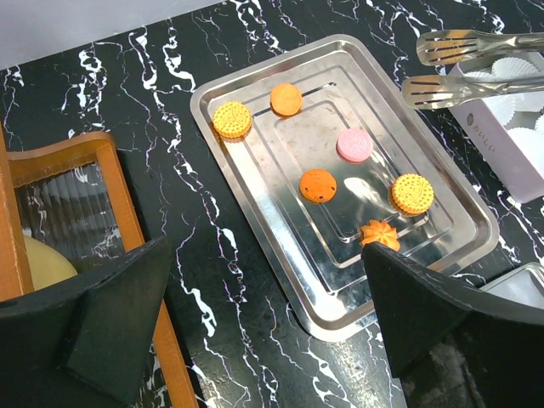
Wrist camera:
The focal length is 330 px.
Suppose the pink round cookie at x=354, y=144 stays put and the gripper edges left from the camera's view. Does the gap between them shrink? No.
If the gripper must move toward the orange flower-shaped cookie at x=378, y=231, should it shift left or right in this view? Right.
In a top-to-bottom list of what's in the photo, would the orange flower-shaped cookie at x=378, y=231 be placed after the pink round cookie at x=354, y=144? Yes.
